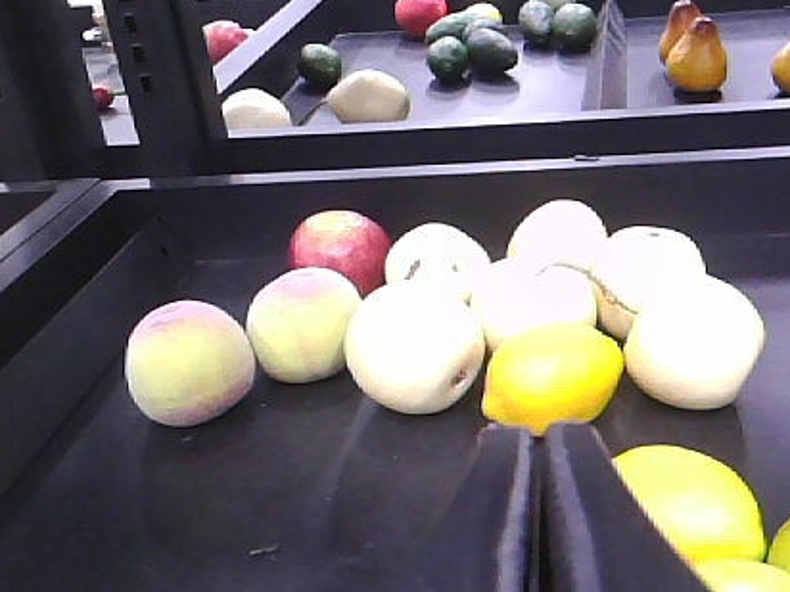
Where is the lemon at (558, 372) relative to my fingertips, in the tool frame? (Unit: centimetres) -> 2.2 cm right; 18.6 cm down; 38.3 cm forward
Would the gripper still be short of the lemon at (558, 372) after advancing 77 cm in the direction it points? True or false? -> False
